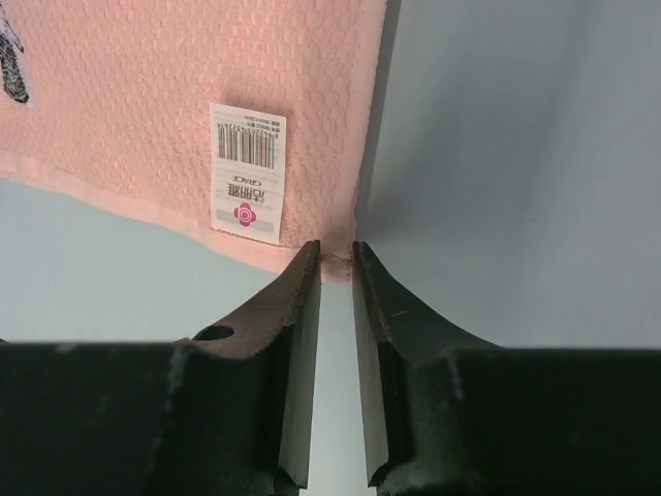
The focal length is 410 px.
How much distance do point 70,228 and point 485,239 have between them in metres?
0.221

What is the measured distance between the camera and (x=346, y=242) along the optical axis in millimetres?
159

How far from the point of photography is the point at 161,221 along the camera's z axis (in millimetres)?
198

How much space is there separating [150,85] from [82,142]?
0.057 m

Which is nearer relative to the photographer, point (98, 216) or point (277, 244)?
point (277, 244)

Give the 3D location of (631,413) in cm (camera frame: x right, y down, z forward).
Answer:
(2.5, 1.3, 3.2)

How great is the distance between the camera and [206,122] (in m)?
0.165

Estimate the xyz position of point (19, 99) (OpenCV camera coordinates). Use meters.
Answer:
(-0.151, -0.079, 0.201)

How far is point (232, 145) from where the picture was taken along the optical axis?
16.3 centimetres

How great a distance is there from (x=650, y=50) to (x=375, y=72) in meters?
0.079

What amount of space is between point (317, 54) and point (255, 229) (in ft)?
0.242

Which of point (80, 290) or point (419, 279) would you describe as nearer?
point (419, 279)

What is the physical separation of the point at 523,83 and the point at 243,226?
118 millimetres

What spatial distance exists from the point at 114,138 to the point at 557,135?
0.604ft

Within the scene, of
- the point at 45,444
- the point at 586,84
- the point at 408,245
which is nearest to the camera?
the point at 45,444

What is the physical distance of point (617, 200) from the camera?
12.1 cm

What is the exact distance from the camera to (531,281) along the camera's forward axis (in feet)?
0.447

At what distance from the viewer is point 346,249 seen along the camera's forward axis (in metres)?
0.158

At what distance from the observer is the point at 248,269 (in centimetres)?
18.5

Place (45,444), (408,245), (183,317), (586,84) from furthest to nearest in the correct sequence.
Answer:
(183,317)
(408,245)
(586,84)
(45,444)

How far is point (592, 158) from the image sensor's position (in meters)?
0.121

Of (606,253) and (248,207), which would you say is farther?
(248,207)

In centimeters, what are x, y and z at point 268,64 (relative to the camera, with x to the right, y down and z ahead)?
(-2.1, -6.9, 14.5)
